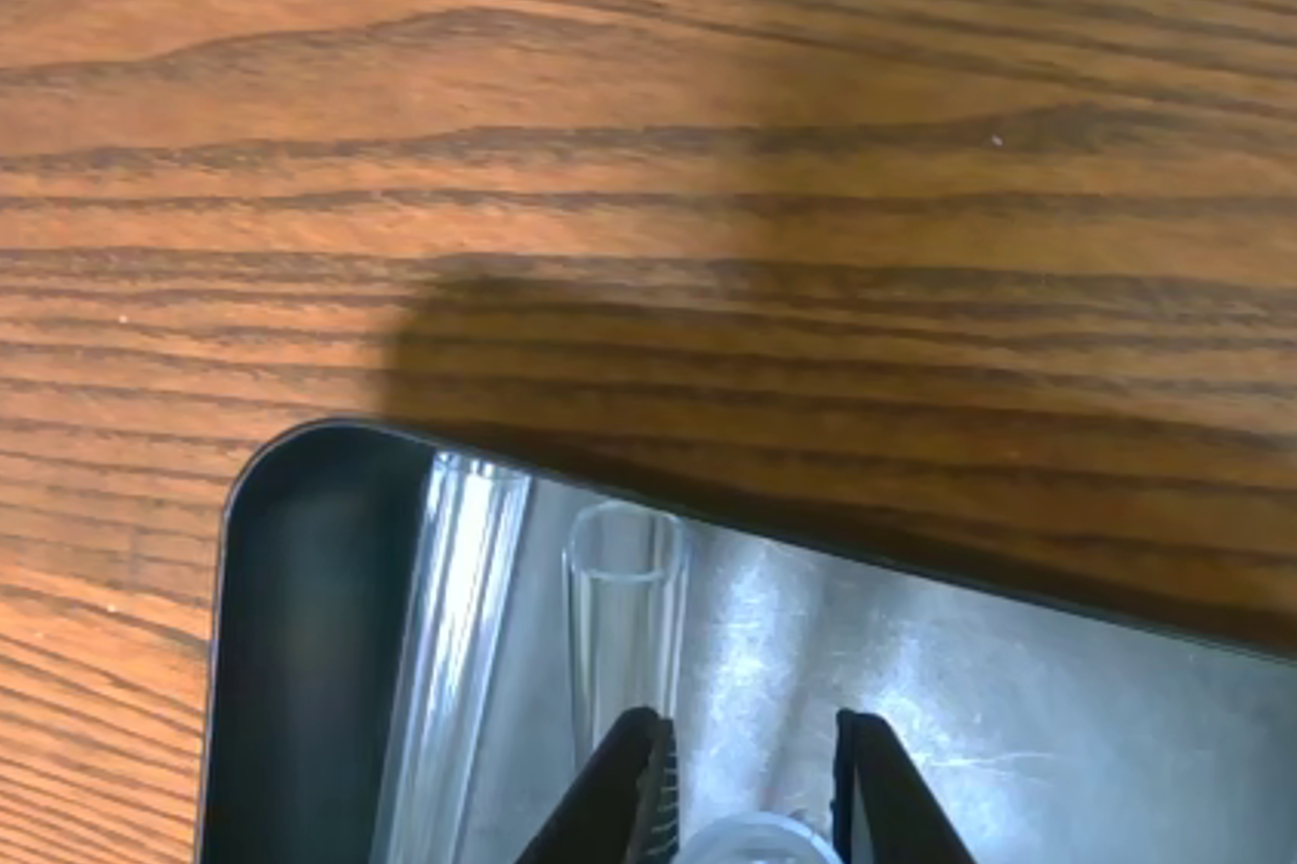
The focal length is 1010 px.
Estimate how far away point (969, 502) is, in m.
0.17
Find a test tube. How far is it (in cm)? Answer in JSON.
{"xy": [474, 490], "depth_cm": 18.3}
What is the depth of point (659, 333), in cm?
17.6
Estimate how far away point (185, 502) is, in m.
0.20
